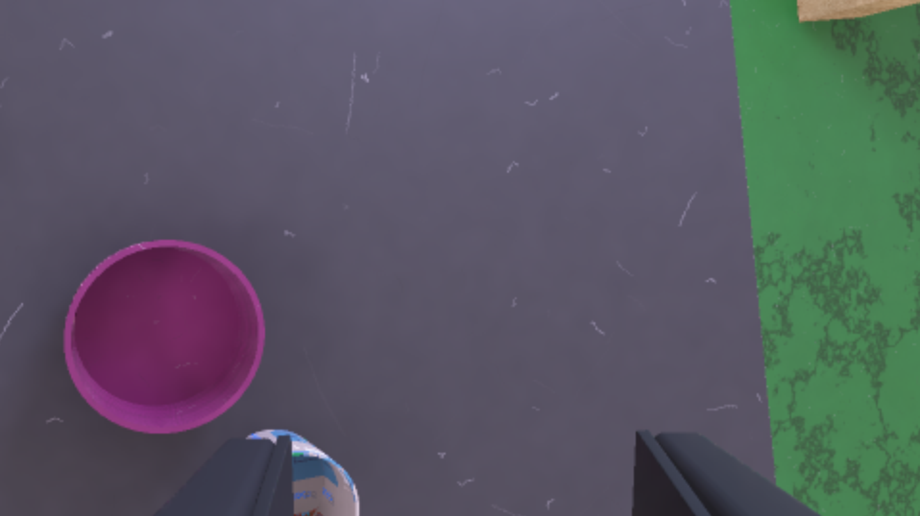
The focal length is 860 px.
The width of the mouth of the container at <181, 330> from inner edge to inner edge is 7.5 centimetres.
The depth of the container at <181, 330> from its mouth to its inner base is 3.6 centimetres.
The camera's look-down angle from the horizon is 64°.
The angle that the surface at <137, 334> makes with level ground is 0°.
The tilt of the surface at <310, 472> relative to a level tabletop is 1°.
